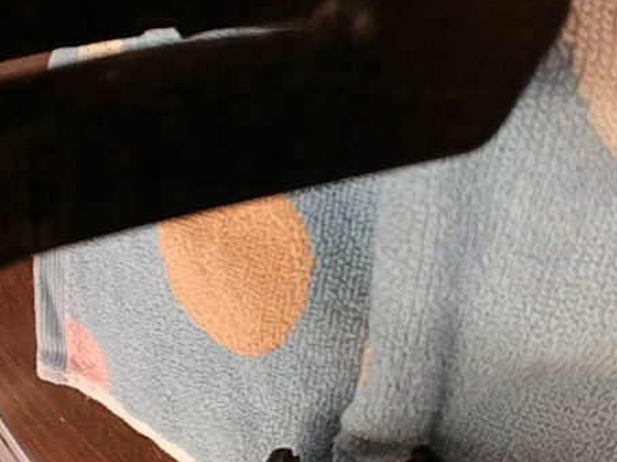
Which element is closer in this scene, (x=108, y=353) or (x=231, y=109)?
(x=231, y=109)

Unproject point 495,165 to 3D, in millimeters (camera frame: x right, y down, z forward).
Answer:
(25, -9, 58)

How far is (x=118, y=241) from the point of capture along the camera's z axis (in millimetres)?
125

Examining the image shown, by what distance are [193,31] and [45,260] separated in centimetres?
11.9

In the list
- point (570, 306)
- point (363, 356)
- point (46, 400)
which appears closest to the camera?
point (570, 306)

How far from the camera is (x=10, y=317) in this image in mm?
210

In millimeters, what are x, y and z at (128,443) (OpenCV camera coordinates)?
(-71, 82, 157)

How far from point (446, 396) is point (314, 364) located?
0.031 metres

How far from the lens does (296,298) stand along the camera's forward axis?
0.310ft

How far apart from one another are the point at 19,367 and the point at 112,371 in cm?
12.2

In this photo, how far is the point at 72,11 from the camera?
0.053 metres

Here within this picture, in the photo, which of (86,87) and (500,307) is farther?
(500,307)

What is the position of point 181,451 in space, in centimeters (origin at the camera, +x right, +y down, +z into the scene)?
(-3.7, 6.3, 11.9)

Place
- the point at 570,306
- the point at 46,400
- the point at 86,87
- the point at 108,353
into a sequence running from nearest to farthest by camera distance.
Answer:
the point at 86,87, the point at 570,306, the point at 108,353, the point at 46,400

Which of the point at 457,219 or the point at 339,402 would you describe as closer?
the point at 457,219

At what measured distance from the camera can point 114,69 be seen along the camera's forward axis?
25 mm

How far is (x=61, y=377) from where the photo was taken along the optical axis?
0.144 m

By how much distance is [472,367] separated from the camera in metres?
0.067

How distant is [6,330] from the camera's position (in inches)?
8.42

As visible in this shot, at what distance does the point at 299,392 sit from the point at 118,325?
63 millimetres

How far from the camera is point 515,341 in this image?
6.1 centimetres

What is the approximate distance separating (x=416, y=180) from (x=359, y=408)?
43mm
